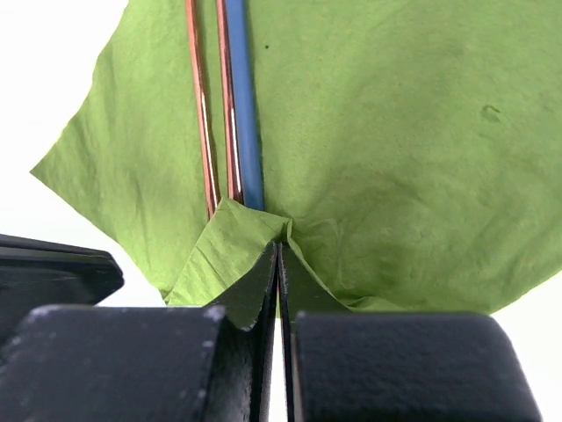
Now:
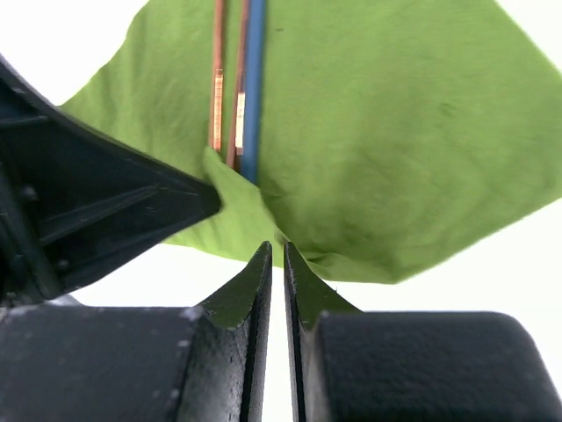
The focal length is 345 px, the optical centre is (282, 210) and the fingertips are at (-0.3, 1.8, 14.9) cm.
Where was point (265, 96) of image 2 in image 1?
[261, 125]
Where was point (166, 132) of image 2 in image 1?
[154, 181]
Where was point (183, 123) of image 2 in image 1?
[171, 169]
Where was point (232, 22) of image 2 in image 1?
[209, 45]
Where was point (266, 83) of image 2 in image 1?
[260, 111]
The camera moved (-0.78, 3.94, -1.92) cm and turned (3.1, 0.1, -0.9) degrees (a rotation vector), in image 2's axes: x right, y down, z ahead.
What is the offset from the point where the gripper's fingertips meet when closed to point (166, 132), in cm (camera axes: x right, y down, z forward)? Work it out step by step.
Match in image 1: (154, 181)
Lens distortion: small
Corrected for the turn = (154, 181) rotated by (-3.1, -0.1, 0.9) degrees = (154, 198)
Parallax in y = 198 − 132 = 66 px
Pixels from centre = 198 − 210 = -12 px
Depth = (focal length × move down − pixels from centre × move ahead) ÷ parallax = (345 × 3.94 − (-12) × (-1.92)) ÷ 66 = (1359.3 − 23.04) ÷ 66 = 1336.26 ÷ 66 = 20.2 cm
Right of the camera = (x − centre x) × depth ÷ focal length = (166 − 282) × 20.2 ÷ 345 = -6.8 cm
Down from the camera = (y − centre y) × depth ÷ focal length = (132 − 210) × 20.2 ÷ 345 = -4.6 cm
Offset = (right, down, depth) − fingertips = (-6.8, -4.6, 20.2) − (-0.3, 1.8, 14.9) = (-6.5, -6.4, 5.3) cm
If I closed now, would that point be between the fingertips? no
